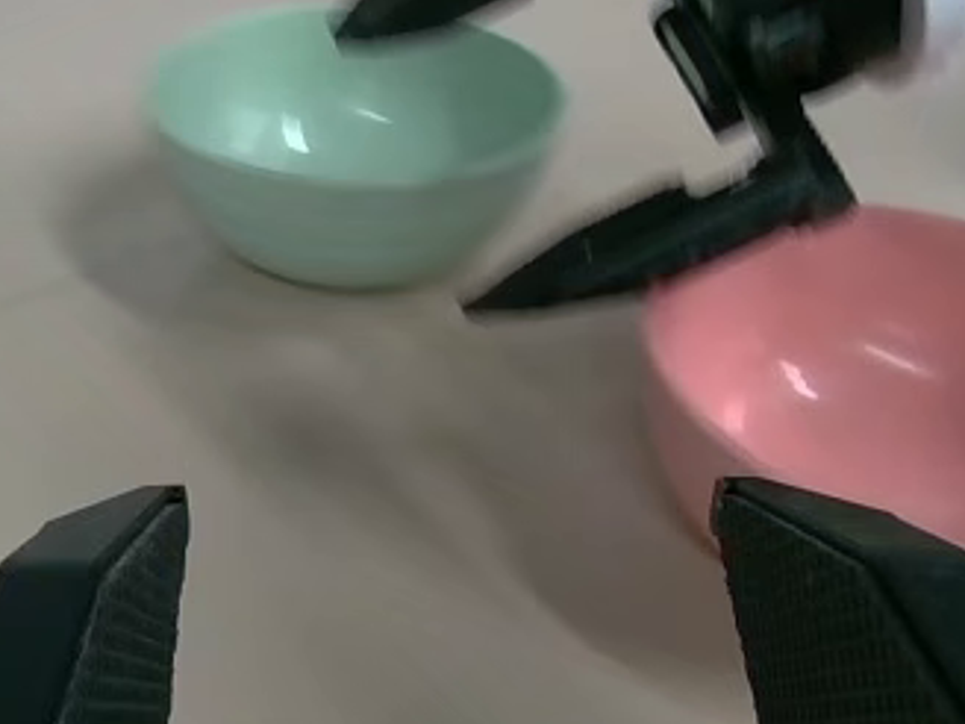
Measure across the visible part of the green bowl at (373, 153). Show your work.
Real span ≈ 11.3 cm
Edge pixels: (153, 129), (539, 172)
Apparent span = √((539 − 153)² + (172 − 129)²) = 388 px
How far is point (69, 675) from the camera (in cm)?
6.8
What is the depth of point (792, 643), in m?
0.09
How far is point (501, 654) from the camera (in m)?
0.26
